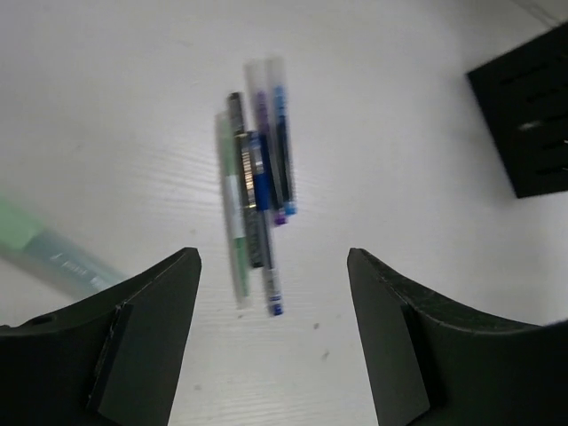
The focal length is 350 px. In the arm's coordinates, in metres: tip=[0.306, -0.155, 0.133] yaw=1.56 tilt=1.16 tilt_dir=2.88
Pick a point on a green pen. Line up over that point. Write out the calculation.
Green pen: at (227, 142)
Spot straight below the gripper: (197, 270)
Gap right in the picture ≈ 0.018 m
Gap up in the picture ≈ 0.099 m
Picture right, in the arm's axes = (cos(yaw), sin(yaw)) = (cos(1.56), sin(1.56)) = (0.011, 1.000)
Picture up, in the arm's axes = (-sin(yaw), cos(yaw)) = (-1.000, 0.011)
Move = gap right × picture right + gap up × picture up = 0.018 × (0.011, 1.000) + 0.099 × (-1.000, 0.011) = (-0.099, 0.019) m
Goal = tip + move = (0.306, -0.155) + (-0.099, 0.019) = (0.207, -0.136) m
Length of the move = √((-0.099)² + 0.019²) = 0.101 m
Lined up to begin with (within 0.02 m)? 0.101 ≥ 0.02, so no
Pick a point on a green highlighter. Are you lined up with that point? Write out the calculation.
Green highlighter: at (24, 235)
Spot straight below the gripper: (197, 270)
Gap right in the picture ≈ -0.103 m
Gap up in the picture ≈ 0.016 m
Picture right, in the arm's axes = (cos(yaw), sin(yaw)) = (cos(1.56), sin(1.56)) = (0.011, 1.000)
Picture up, in the arm's axes = (-sin(yaw), cos(yaw)) = (-1.000, 0.011)
Move = gap right × picture right + gap up × picture up = -0.103 × (0.011, 1.000) + 0.016 × (-1.000, 0.011) = (-0.017, -0.103) m
Goal = tip + move = (0.306, -0.155) + (-0.017, -0.103) = (0.289, -0.258) m
Length of the move = √((-0.017)² + (-0.103)²) = 0.104 m
Lined up (within 0.02 m)? 0.104 ≥ 0.02, so no
